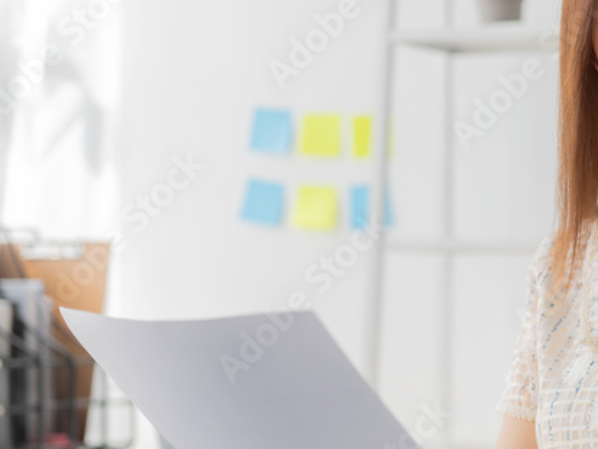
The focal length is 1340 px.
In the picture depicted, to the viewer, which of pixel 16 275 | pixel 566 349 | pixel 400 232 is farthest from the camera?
pixel 400 232

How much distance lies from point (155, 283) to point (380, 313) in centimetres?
67

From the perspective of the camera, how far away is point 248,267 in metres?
3.04

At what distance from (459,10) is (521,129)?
0.31m

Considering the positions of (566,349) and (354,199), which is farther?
(354,199)

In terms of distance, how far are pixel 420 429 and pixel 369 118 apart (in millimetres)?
681

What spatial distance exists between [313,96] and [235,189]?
280mm

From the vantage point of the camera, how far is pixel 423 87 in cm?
284

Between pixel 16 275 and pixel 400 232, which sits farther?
pixel 400 232

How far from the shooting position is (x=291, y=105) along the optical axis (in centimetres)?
302

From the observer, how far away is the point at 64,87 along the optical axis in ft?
10.1

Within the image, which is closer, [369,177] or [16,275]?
[16,275]

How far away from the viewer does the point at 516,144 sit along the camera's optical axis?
273cm

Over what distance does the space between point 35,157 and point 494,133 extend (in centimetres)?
100

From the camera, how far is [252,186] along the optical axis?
3.04 m

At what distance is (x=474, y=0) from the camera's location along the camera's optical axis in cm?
283

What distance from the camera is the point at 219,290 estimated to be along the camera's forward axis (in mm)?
3080

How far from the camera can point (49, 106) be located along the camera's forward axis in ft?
9.96

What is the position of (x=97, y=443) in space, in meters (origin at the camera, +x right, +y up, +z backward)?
(-0.37, -0.40, -2.49)

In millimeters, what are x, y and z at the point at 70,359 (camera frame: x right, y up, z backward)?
(-369, -221, -2215)

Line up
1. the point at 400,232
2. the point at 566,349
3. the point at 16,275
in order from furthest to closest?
the point at 400,232, the point at 16,275, the point at 566,349

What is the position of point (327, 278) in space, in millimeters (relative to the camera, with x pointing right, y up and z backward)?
(64, -120, -2956)

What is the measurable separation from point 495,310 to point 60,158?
1035 mm
